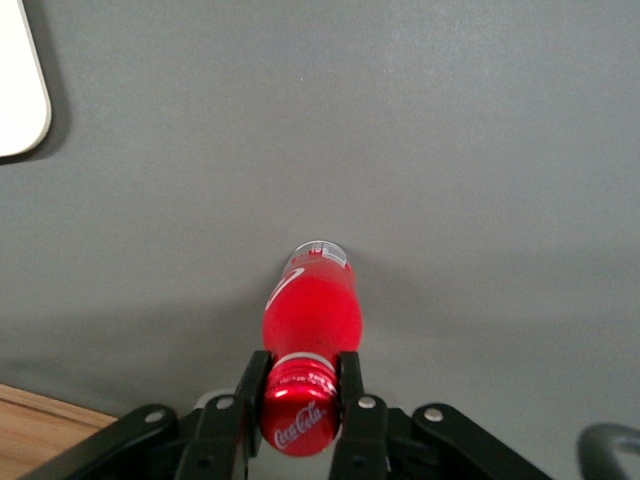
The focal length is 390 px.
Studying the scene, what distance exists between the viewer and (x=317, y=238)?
0.299 m

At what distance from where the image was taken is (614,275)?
31.3cm

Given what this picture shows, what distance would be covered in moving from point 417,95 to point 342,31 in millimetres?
71

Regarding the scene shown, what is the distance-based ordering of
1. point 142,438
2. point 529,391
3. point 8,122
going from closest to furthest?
1. point 142,438
2. point 8,122
3. point 529,391

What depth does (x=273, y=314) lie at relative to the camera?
0.571 ft

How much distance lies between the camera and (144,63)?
0.273m

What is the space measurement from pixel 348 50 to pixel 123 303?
0.259 m

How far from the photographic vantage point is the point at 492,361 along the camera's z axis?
32.3cm

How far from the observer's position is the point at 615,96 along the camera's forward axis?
0.943 ft

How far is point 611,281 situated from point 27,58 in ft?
1.555

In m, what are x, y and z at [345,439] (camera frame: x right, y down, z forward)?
(0.005, 0.045, 0.087)

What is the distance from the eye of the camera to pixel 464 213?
0.300 metres

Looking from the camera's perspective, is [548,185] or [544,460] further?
[544,460]

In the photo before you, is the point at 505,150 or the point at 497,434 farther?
the point at 497,434

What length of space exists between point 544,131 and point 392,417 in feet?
0.887

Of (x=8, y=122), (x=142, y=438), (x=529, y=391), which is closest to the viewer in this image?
(x=142, y=438)

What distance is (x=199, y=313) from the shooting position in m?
0.307

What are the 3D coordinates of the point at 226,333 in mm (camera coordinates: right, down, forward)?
(-79, 75, 310)

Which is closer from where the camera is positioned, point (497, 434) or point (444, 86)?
point (444, 86)

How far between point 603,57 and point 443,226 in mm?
169

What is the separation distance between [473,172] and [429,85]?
73mm

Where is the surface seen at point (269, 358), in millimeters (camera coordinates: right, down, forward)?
(-21, 45, 145)

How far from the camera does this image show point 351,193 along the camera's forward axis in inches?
11.58
